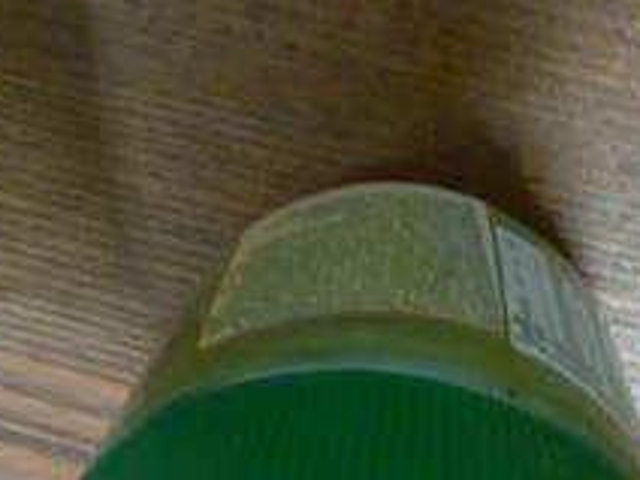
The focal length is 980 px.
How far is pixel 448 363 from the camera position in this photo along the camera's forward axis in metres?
0.091

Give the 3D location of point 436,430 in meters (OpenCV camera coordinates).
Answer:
(0.010, 0.016, 0.081)

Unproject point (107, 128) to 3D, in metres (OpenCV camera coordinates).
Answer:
(-0.032, -0.017, 0.150)

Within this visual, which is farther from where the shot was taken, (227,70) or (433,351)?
(227,70)

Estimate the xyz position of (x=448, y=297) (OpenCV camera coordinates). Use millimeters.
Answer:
(14, 6, 105)

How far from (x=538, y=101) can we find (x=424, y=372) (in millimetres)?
65

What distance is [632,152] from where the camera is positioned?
14.2 cm

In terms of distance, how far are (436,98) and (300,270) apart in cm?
4.2

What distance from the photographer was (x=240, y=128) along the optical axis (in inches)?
5.81

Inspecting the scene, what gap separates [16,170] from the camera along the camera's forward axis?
0.154 meters

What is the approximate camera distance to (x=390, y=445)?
0.079 metres

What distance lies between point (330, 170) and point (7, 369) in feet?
0.218

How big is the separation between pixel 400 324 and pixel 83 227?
75 millimetres

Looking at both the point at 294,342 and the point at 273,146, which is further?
the point at 273,146

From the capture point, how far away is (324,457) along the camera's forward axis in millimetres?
77

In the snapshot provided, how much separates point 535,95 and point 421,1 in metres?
0.021

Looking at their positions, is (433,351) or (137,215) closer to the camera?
(433,351)

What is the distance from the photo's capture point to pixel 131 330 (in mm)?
162

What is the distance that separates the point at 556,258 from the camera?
14.2cm

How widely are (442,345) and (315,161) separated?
0.059 metres

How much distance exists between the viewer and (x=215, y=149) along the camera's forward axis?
14.9cm
